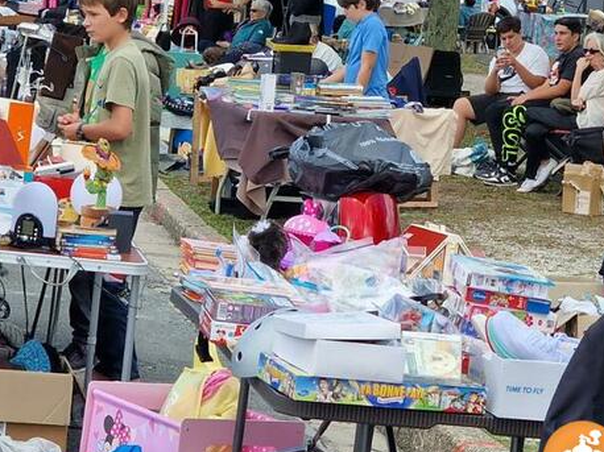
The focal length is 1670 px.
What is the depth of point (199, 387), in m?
5.867
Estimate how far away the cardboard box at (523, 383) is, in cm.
498.4
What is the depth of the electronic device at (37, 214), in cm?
660.9
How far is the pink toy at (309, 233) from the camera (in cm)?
755.1
